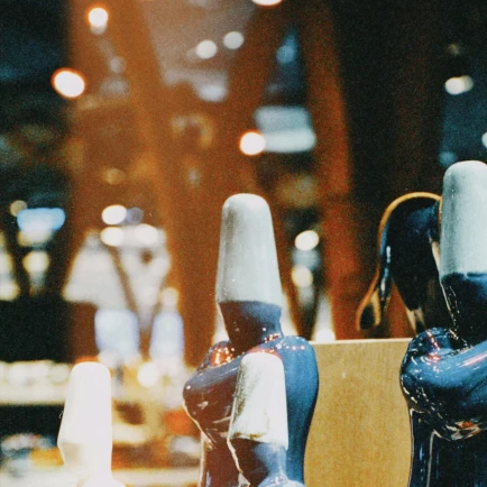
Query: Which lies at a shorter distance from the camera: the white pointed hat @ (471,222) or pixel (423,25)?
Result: the white pointed hat @ (471,222)
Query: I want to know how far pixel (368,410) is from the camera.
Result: 80.2 centimeters
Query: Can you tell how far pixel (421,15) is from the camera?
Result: 89.8 centimeters
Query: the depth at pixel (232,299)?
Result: 65.6 centimeters
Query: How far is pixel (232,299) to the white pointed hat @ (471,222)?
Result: 12.2 centimeters
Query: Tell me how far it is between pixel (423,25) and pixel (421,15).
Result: 0.7 centimeters
